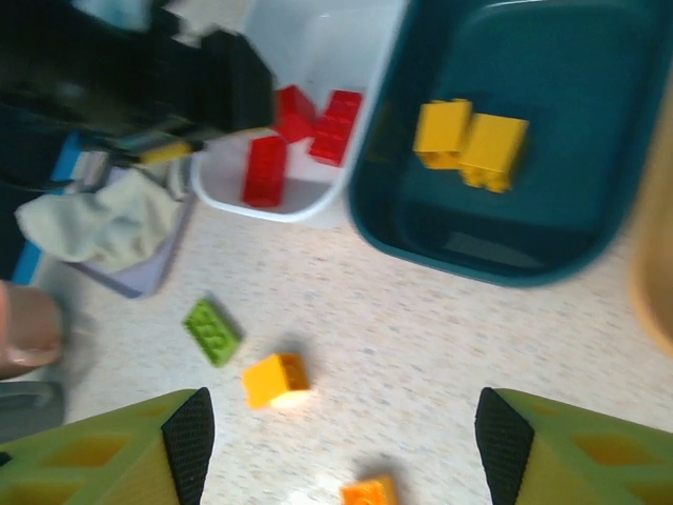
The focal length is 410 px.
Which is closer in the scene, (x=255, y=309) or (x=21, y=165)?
(x=255, y=309)

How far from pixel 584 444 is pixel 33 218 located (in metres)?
0.587

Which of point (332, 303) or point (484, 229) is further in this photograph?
point (332, 303)

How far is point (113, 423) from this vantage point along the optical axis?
2.86 inches

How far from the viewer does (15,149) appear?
57.3 centimetres

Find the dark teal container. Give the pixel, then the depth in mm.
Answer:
(589, 63), 288 mm

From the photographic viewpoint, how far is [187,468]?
0.262ft

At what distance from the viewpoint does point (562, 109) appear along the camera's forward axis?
29.0cm

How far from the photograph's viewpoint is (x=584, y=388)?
24.8cm

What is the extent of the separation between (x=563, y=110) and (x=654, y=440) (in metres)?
0.282

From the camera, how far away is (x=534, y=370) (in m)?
0.262

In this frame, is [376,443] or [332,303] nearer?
[376,443]

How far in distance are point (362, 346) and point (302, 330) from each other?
0.057m

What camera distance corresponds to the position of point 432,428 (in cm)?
28.3

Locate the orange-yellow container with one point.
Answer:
(657,284)

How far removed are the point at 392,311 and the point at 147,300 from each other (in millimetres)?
285

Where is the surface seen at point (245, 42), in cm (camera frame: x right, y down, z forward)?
(-5.5, -12.8, 24.4)

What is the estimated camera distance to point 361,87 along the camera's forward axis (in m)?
0.378

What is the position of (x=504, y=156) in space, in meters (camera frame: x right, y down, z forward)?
(0.109, -0.066, 0.269)
